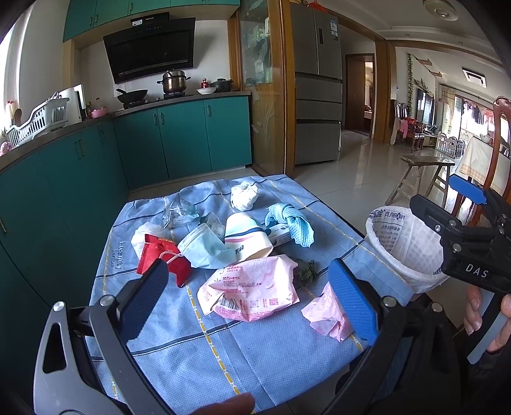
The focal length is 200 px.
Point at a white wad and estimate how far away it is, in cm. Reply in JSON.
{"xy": [244, 196], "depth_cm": 45.1}
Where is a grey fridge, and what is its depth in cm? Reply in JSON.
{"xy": [316, 96], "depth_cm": 168.2}
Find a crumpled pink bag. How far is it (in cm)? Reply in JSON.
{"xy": [323, 314], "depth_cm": 19.2}
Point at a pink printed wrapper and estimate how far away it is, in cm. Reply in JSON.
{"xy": [252, 294], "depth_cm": 24.4}
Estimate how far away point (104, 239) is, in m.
0.958
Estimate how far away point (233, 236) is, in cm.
32.0
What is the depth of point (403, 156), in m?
1.008
